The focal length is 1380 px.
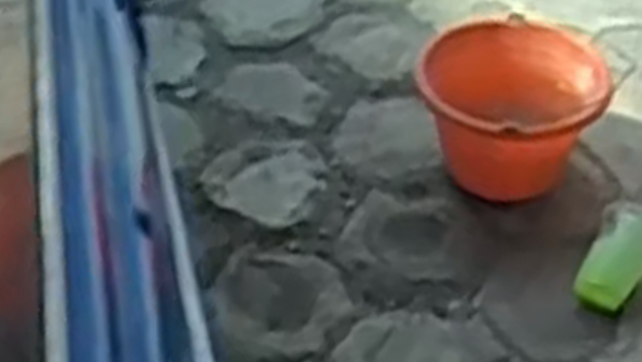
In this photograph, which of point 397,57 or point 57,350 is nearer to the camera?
point 57,350

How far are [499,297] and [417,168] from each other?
0.261m

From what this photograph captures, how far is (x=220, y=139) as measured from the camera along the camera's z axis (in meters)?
1.972

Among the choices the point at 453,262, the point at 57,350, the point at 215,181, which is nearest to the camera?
the point at 57,350

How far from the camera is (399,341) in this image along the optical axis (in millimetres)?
1662

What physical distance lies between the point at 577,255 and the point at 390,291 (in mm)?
233

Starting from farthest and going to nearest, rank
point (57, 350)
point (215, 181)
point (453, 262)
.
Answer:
point (215, 181)
point (453, 262)
point (57, 350)

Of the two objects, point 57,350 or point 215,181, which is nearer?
point 57,350

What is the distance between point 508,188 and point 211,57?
0.492 m

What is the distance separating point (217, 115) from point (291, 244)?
0.306 metres

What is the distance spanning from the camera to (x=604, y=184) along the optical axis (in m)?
1.826

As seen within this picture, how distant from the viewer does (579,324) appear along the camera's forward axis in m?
1.663

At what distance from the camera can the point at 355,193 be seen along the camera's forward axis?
6.145ft

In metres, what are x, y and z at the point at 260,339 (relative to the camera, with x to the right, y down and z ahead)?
(-0.073, 0.192, 1.682)

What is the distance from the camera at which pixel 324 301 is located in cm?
167.9

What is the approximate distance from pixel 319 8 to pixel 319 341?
0.632 m

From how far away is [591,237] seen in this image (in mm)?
1695

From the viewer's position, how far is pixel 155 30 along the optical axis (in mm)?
2084

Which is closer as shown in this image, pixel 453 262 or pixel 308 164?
pixel 453 262

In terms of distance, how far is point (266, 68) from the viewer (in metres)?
2.035

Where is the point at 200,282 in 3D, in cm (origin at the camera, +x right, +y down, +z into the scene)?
(-14.2, 12.1, 163.4)

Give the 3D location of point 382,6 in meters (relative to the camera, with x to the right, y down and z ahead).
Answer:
(0.094, -0.265, 2.096)

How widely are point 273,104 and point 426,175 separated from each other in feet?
0.893
